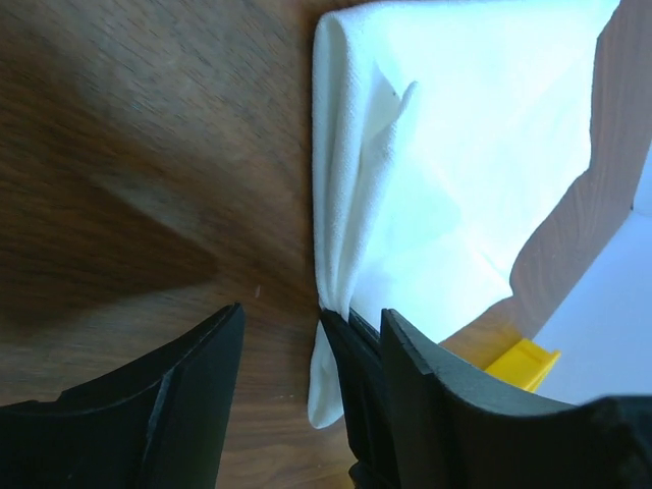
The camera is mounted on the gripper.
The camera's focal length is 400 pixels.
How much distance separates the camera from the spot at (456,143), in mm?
204 millimeters.
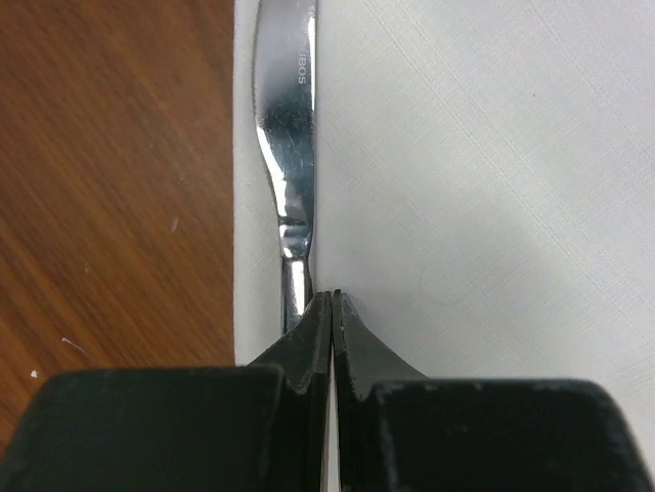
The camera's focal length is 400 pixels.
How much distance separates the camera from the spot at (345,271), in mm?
148 millimeters.
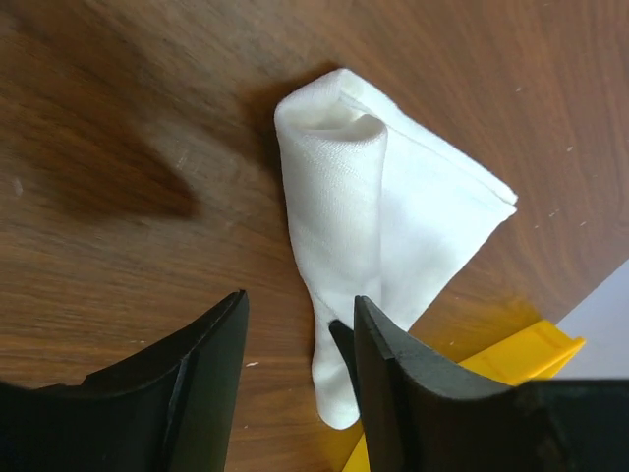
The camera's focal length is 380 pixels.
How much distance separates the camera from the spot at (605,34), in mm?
225 millimeters.
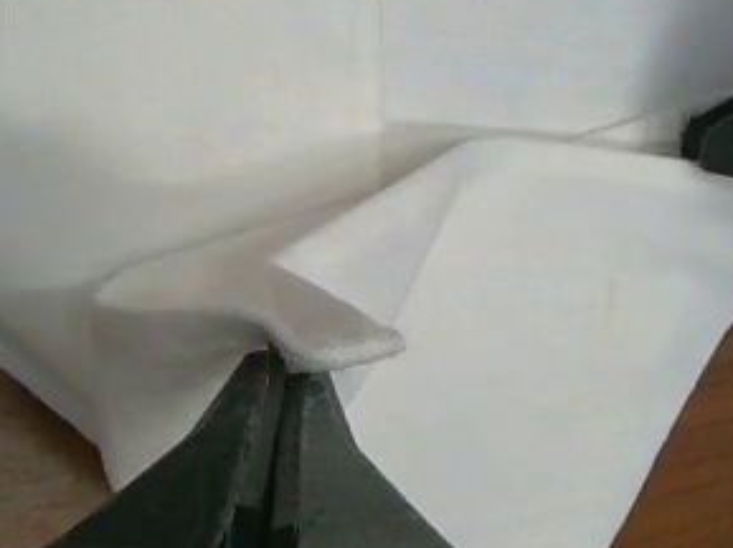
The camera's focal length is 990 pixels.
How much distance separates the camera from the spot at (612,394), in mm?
305 millimeters.
